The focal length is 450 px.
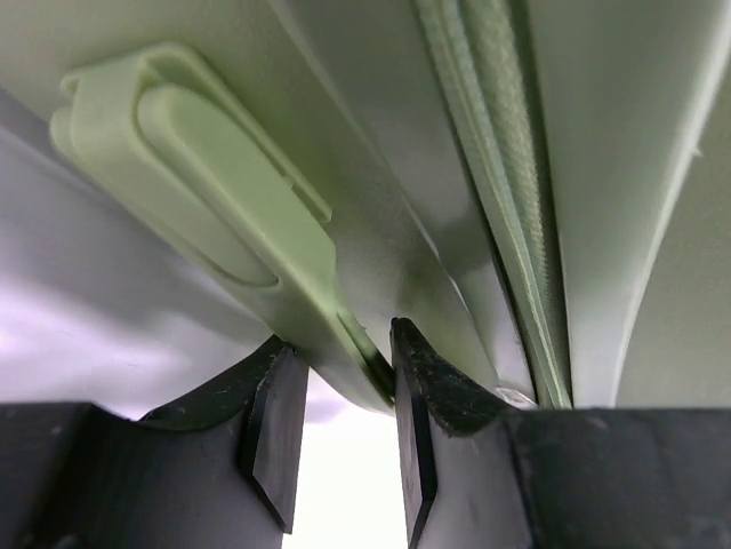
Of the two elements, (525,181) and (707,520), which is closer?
(707,520)

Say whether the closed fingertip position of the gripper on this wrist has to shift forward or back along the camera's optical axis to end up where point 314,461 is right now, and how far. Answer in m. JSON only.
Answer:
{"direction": "forward", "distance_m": 0.083}

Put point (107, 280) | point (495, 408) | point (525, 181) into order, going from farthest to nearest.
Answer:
point (107, 280), point (525, 181), point (495, 408)

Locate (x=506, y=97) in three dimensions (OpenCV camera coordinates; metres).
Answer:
(0.027, -0.036, 0.088)

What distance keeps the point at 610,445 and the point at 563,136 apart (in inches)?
3.18

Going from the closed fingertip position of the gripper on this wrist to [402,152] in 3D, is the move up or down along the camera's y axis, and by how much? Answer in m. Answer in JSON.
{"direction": "up", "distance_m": 0.046}

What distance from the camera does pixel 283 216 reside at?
99 mm

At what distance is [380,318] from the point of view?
0.542 ft

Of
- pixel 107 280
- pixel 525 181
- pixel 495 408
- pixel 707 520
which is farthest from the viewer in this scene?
pixel 107 280

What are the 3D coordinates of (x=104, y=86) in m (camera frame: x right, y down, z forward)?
(-0.049, -0.035, 0.080)

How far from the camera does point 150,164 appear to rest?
79 millimetres

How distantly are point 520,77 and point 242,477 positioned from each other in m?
0.089

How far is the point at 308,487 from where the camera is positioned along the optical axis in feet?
0.746

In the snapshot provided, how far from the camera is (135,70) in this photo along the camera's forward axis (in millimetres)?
80

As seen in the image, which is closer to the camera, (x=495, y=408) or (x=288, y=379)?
(x=495, y=408)

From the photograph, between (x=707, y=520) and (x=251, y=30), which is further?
(x=251, y=30)

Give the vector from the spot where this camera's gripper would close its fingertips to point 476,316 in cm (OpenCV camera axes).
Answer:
(4.2, -0.3, 0.2)

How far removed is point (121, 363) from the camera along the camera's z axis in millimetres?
147

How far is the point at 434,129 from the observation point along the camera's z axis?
9.7 centimetres

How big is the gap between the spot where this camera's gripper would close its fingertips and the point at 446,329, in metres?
0.037

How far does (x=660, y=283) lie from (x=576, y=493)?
12.9cm

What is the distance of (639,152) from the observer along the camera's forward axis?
0.315ft

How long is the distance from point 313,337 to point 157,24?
7.9 centimetres

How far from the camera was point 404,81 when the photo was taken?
8.9cm

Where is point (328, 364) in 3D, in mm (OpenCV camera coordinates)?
(-13, 25, 131)

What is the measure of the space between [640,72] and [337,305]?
0.082 m

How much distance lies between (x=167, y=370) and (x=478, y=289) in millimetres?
114
